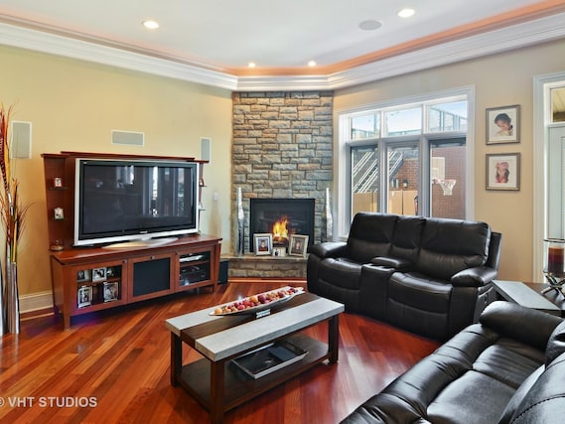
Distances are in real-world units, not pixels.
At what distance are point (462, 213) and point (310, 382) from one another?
9.67 ft

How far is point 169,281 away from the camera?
3.93 metres

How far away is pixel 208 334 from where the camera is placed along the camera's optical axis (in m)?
2.10

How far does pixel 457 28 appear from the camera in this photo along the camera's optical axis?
385 cm

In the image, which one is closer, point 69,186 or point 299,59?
point 69,186

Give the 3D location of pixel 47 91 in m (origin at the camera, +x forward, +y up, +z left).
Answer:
(3.67, 1.28, 2.52)

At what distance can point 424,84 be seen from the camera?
4.31 m

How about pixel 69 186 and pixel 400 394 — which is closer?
pixel 400 394

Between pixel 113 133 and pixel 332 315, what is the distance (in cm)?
335

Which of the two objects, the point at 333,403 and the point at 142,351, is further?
the point at 142,351

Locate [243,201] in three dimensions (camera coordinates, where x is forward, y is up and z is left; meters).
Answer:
(5.22, 0.16, 0.59)

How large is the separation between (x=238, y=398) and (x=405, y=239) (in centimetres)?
258

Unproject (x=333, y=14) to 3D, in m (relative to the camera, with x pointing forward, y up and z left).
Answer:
(3.43, 1.95, -0.50)

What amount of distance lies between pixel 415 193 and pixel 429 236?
3.67ft

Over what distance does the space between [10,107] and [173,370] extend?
3142mm

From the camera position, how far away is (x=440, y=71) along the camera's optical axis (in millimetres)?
4170

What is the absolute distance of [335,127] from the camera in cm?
518

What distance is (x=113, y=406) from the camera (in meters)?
2.12

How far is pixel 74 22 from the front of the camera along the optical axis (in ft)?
11.6

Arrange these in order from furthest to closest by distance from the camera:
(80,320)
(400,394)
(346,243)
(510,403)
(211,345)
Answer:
(346,243) → (80,320) → (211,345) → (400,394) → (510,403)

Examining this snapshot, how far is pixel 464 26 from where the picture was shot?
12.5 feet

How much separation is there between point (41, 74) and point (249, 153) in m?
2.65

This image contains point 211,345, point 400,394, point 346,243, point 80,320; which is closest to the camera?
point 400,394
